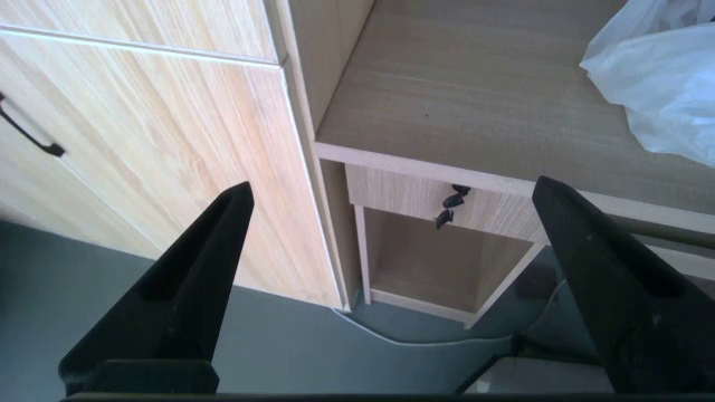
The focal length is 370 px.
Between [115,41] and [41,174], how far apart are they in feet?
1.547

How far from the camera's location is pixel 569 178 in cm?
38.5

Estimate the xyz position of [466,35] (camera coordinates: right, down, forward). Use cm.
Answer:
(15.7, -24.8, 51.6)

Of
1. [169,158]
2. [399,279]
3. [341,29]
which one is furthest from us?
[399,279]

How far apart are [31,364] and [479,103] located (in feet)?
4.313

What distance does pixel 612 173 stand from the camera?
1.270 feet

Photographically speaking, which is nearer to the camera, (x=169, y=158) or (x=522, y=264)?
(x=169, y=158)

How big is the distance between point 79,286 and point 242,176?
0.990 meters

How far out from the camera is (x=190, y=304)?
8.6 cm

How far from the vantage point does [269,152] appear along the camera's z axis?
1.426 feet

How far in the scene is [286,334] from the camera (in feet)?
3.336

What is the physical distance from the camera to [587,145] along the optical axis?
40.8cm

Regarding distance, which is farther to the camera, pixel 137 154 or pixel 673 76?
pixel 137 154

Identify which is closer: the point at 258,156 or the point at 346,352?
the point at 258,156

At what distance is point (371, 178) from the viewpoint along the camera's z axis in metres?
0.477

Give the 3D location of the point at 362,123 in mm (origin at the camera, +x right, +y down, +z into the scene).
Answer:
(7, -101, 433)

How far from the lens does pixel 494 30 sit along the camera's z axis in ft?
1.711

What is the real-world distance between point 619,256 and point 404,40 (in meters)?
0.490

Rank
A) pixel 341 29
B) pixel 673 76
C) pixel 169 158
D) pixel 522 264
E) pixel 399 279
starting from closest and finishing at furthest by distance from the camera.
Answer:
pixel 673 76 → pixel 341 29 → pixel 169 158 → pixel 522 264 → pixel 399 279

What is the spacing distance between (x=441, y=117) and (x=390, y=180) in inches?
3.92

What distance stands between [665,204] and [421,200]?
25.7cm

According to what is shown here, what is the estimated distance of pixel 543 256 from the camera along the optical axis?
1.102 metres

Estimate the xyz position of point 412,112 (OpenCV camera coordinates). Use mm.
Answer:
(68, -116, 439)
